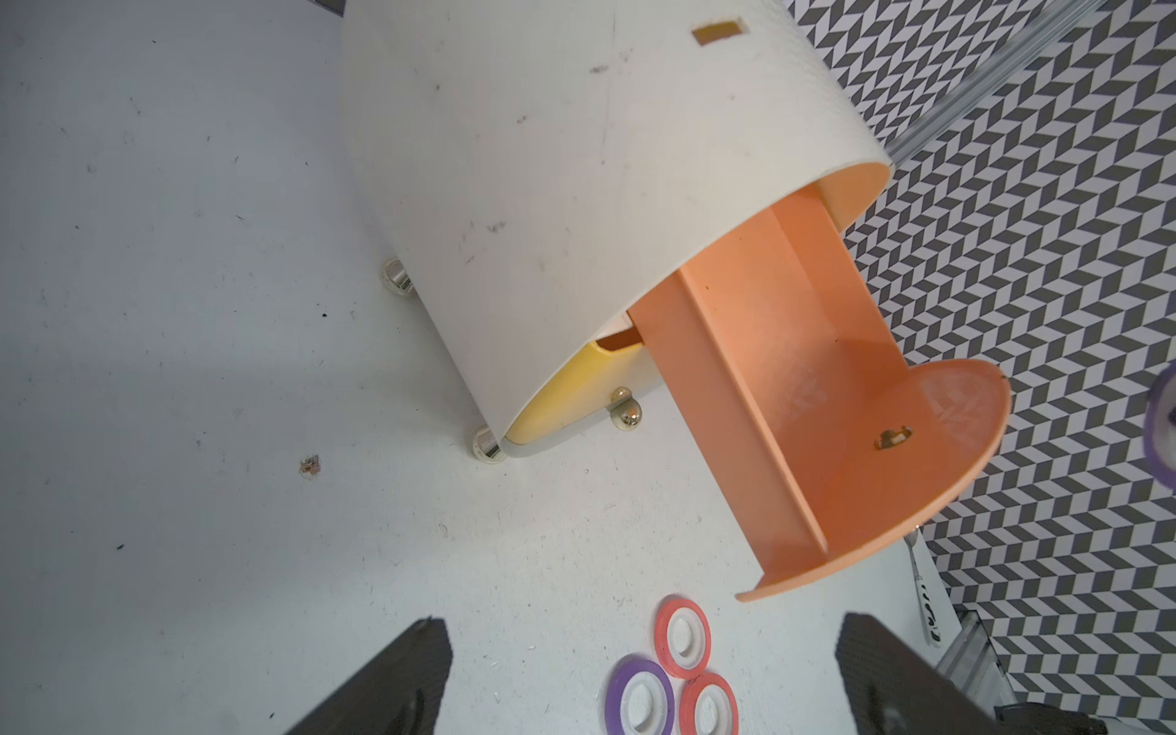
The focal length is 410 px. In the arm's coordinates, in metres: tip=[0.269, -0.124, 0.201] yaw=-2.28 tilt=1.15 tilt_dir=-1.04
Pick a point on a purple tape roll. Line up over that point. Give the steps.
Purple tape roll: pixel (634, 672)
Going straight down, the gripper lands at: (412, 646)
Gap right in the image: about 0.154 m
Gap up in the image: about -0.012 m
Image right, in the arm's axes = (cos(yaw), sin(yaw)) = (cos(-2.28), sin(-2.28)) = (-0.651, -0.759)
Image up, in the arm's axes = (-sin(yaw), cos(yaw)) = (0.759, -0.651)
Move = gap right * image right + gap up * image up = 0.154 * (-0.651, -0.759) + (-0.012) * (0.759, -0.651) = (-0.109, -0.109) m
Target = tip + move = (0.269, -0.124) + (-0.109, -0.109) = (0.160, -0.233) m
Distance to move = sqrt((-0.109)^2 + (-0.109)^2) = 0.154 m
Lined up before the move (within 0.02 m)? 0.154 >= 0.02, so no
